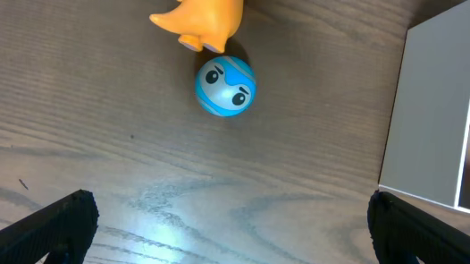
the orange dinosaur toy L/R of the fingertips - Left
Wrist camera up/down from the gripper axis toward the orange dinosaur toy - Up
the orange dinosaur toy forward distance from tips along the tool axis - 0.20 m
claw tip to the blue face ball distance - 0.17 m
